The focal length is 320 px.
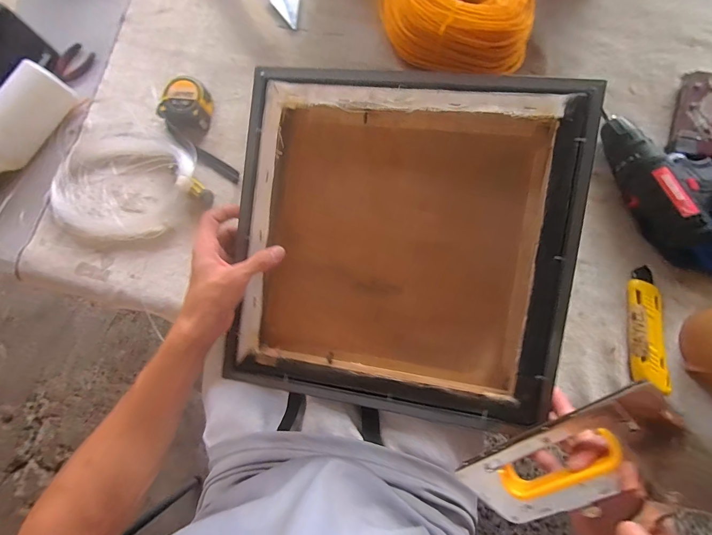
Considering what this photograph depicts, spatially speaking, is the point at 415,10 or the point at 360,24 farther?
the point at 360,24

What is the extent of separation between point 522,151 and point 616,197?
202 mm

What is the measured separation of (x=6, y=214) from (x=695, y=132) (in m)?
0.942

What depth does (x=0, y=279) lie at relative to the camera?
1.253m

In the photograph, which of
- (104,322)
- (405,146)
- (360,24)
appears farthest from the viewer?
(104,322)

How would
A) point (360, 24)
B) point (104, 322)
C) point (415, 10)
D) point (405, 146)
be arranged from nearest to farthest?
point (405, 146), point (415, 10), point (360, 24), point (104, 322)

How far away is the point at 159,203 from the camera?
0.467 meters

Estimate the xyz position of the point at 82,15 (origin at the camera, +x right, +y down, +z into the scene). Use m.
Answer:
(-0.466, -0.430, 0.552)

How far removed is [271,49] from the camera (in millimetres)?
519

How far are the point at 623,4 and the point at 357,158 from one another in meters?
0.514

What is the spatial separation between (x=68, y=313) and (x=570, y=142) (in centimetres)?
167.5

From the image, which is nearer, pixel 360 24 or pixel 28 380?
pixel 360 24

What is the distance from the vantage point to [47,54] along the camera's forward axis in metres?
0.519

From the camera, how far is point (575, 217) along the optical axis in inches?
11.68

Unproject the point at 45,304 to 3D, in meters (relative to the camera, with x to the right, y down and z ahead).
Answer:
(-1.213, 0.143, 1.264)

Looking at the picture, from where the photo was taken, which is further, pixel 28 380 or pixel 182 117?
pixel 28 380

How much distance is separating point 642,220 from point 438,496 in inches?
16.67

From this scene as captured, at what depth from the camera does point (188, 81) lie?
472 millimetres

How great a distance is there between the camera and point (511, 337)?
32.7 centimetres

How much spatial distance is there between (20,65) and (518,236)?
703 millimetres

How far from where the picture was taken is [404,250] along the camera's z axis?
34.6 centimetres

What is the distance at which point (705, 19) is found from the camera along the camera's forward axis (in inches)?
18.18

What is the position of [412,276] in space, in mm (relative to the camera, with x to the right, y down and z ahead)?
(60, 10, 347)
